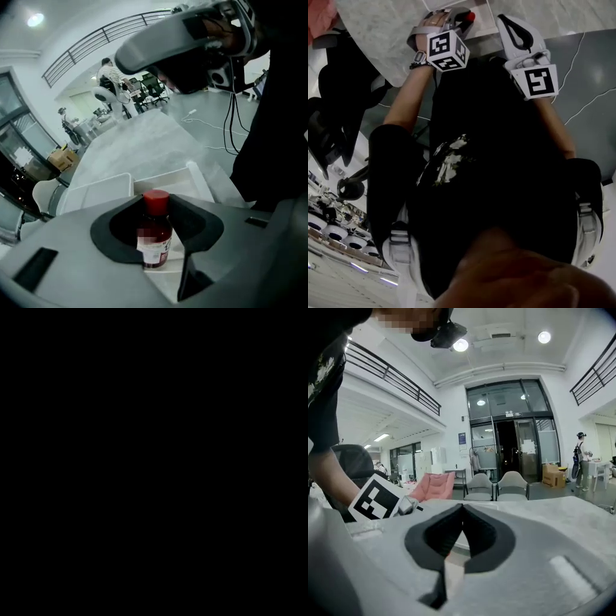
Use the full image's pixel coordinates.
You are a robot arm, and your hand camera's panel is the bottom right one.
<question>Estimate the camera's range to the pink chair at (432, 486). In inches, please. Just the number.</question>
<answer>65.4</answer>
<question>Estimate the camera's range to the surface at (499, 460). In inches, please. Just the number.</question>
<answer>142.0</answer>
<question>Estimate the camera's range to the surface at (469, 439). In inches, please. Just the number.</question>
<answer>144.9</answer>
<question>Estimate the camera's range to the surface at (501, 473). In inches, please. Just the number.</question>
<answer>143.0</answer>
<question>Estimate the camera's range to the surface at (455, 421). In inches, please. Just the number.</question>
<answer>150.8</answer>
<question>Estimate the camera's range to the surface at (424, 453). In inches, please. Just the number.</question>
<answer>153.4</answer>
